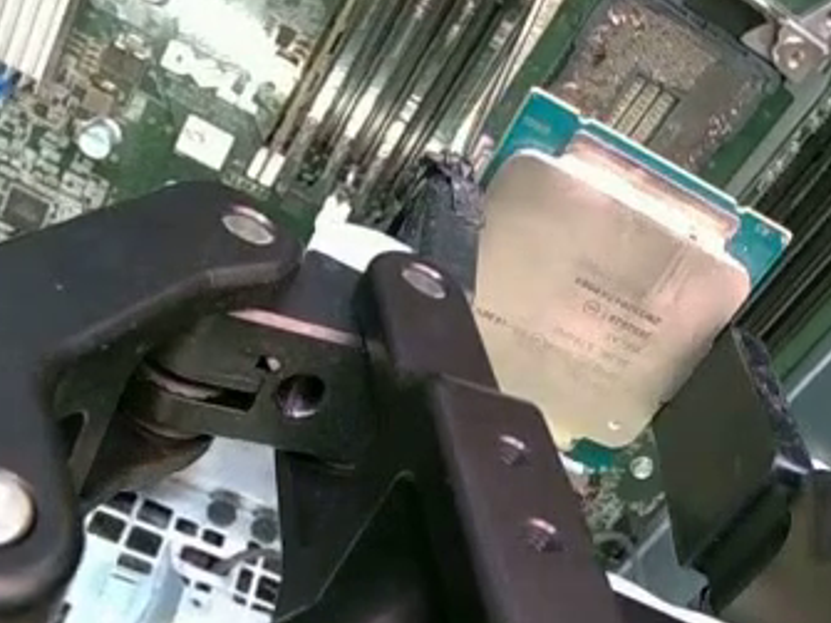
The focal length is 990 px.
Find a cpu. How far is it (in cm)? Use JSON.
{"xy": [613, 286], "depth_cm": 15.0}
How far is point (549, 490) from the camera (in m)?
0.087
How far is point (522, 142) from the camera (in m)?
0.142
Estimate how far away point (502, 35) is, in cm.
24.9
